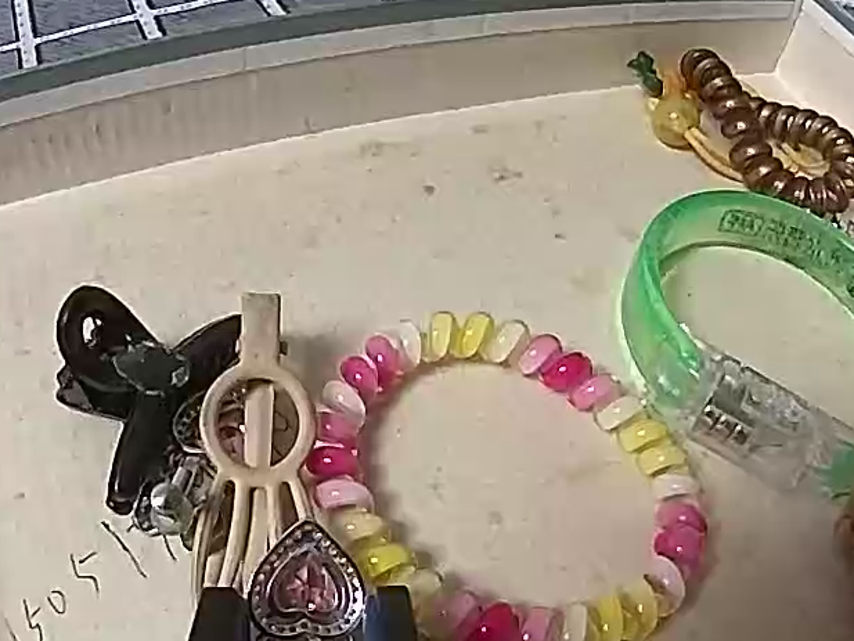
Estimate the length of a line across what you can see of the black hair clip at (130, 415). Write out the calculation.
Real size ≈ 3.1 cm
Opposite edges: (111, 511), (148, 331)
Size in pixels = √((148 - 111)² + (511 - 331)²) = 184 px
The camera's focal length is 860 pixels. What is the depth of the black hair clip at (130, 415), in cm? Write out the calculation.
Distance = focal length × real size / size in pixels = 860 × 3.1 / 184 = 14.5 cm
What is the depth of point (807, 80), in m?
0.230
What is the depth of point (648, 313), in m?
0.160
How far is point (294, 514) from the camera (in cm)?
13.6
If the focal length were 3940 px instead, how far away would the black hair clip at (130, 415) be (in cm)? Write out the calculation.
Distance = focal length × real size / size in pixels = 3940 × 3.1 / 184 = 66.4 cm
